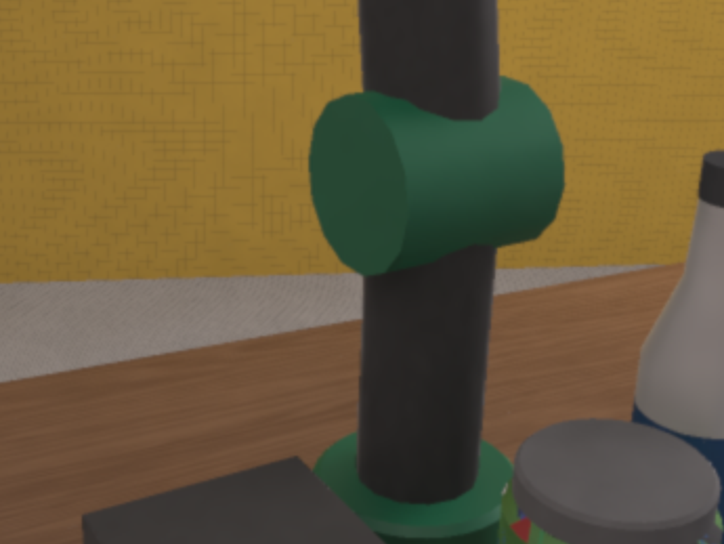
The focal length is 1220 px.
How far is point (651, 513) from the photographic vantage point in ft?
1.442

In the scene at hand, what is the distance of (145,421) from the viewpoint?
2.452ft

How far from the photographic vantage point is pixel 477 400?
1.975ft

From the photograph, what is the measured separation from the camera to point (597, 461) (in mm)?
472

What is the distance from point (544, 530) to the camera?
450mm

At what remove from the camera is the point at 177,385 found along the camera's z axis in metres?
0.791

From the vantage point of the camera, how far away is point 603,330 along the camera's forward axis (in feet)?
2.919

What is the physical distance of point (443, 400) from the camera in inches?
23.13
